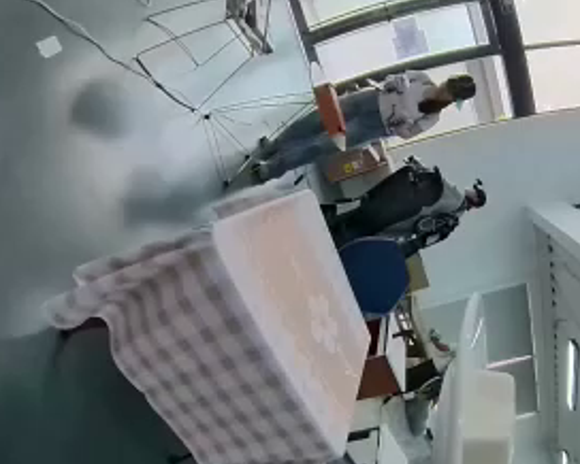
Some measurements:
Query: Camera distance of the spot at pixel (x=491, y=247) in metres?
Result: 3.82 meters
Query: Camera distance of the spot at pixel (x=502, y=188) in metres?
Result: 3.62 meters
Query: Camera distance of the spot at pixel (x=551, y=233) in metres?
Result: 2.77 meters
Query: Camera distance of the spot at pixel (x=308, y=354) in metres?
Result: 0.74 meters
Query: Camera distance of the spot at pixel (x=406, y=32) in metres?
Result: 3.83 meters
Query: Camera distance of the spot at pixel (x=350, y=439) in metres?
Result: 1.52 meters
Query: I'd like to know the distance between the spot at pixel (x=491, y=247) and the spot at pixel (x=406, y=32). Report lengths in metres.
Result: 3.05 meters
